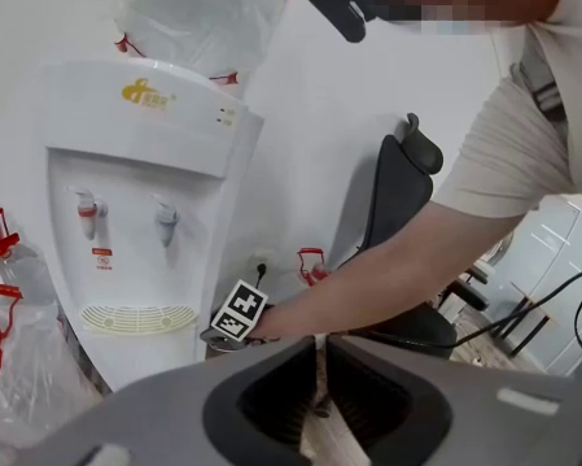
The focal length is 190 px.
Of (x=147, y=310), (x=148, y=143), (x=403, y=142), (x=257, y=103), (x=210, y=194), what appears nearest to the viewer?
(x=148, y=143)

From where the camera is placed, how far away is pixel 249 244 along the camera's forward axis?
706 mm

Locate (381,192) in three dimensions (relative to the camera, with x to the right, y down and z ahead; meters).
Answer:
(0.325, -0.150, 0.654)

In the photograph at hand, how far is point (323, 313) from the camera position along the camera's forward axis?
0.943ft

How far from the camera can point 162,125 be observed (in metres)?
0.20

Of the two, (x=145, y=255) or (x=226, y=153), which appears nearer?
(x=226, y=153)

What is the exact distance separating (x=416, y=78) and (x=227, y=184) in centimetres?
88.1

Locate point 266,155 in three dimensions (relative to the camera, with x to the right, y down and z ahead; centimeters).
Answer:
(-7.6, -23.1, 56.5)

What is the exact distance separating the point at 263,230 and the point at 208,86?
52.9 centimetres

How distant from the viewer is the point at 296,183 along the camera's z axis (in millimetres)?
657

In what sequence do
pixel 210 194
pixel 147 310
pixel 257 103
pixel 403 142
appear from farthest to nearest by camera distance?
pixel 403 142 > pixel 257 103 > pixel 147 310 > pixel 210 194

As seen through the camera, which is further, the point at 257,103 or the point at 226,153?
the point at 257,103

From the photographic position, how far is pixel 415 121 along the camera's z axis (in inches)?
23.70

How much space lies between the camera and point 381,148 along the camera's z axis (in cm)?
59.0

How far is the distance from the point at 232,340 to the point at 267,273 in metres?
0.45

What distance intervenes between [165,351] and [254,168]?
54.1cm

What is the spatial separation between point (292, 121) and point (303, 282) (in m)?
0.49

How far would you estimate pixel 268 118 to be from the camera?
51.0 cm

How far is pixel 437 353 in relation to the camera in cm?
54.3

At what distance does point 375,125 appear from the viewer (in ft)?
2.13

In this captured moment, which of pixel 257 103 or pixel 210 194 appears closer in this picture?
pixel 210 194

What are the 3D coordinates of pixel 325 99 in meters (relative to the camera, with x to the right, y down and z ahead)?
(0.097, -0.414, 0.534)

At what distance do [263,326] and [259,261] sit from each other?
42.9 centimetres
